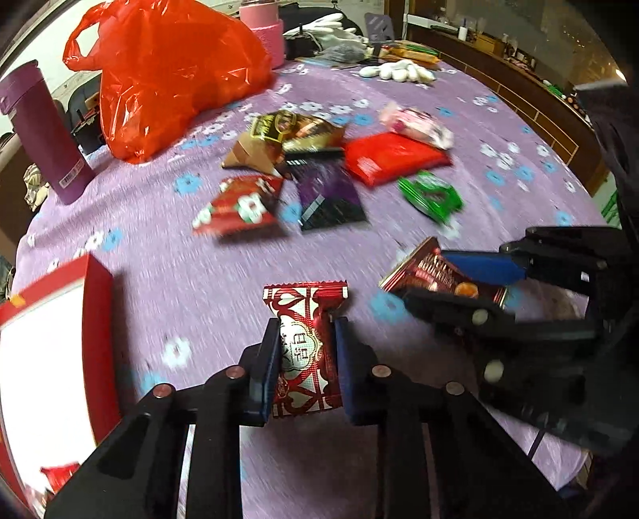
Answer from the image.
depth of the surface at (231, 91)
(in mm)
In camera coordinates, the surface at (231, 91) has a depth of 254 mm.
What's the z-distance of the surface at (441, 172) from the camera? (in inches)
The depth of the surface at (441, 172) is 7.6 in.
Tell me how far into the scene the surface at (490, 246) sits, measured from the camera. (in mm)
From the lens, the surface at (490, 246) is about 152 mm away.
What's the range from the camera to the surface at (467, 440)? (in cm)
The depth of the surface at (467, 440) is 4.1 cm.
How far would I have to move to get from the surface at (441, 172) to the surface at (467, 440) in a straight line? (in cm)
Measured point to point, the surface at (441, 172) and the surface at (467, 440) are 21.5 cm apart.
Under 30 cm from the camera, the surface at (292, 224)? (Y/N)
Y
